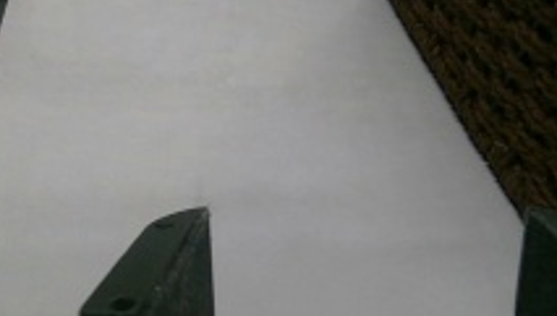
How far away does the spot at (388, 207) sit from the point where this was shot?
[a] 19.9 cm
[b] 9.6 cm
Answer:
[a] 19.9 cm
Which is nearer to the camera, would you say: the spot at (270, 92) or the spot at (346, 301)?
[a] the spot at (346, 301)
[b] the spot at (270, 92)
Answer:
[a] the spot at (346, 301)
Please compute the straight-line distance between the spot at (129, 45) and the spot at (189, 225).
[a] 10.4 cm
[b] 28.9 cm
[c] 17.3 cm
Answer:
[c] 17.3 cm
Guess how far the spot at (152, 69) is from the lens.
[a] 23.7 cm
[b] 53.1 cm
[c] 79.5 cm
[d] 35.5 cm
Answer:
[a] 23.7 cm
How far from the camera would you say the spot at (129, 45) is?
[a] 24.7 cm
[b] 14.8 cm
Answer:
[a] 24.7 cm
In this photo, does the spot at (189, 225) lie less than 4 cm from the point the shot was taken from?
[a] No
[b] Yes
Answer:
[a] No
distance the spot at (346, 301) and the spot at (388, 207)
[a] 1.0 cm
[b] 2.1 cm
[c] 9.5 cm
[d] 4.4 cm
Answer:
[d] 4.4 cm
